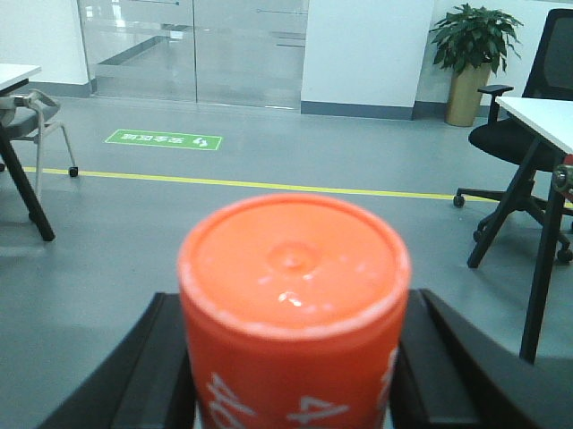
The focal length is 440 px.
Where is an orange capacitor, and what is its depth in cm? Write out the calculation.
Location: (294, 304)
Edges: (183, 311), (405, 311)
Size in pixels = 405 - 183 = 222 px
Physical size ≈ 3.9 cm
Depth = focal length * physical size / size in pixels = 440 * 3.9 / 222 = 7.7 cm
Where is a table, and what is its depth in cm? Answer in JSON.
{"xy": [536, 133], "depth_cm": 140.9}
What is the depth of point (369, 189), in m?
2.59
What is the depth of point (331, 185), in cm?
261.5
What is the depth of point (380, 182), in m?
2.69
